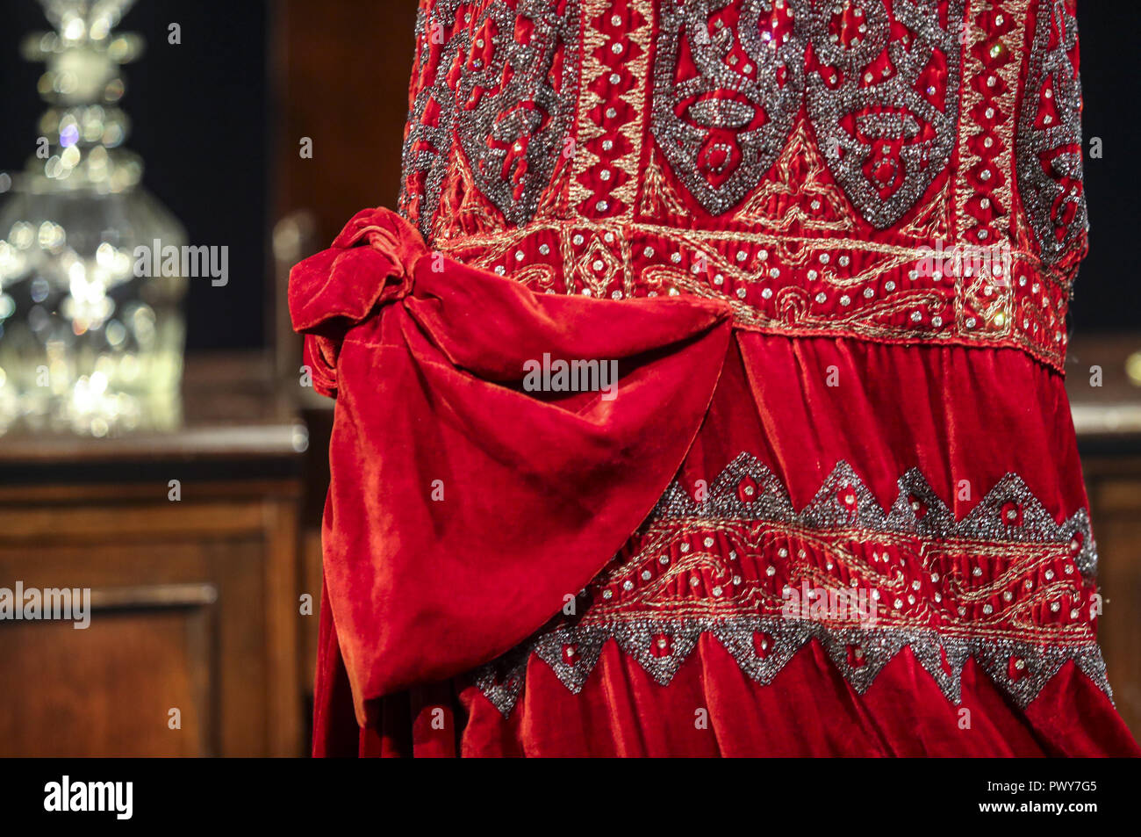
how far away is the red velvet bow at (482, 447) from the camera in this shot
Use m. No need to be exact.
1.03 m.
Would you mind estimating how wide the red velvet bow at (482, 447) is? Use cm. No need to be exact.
26 cm.
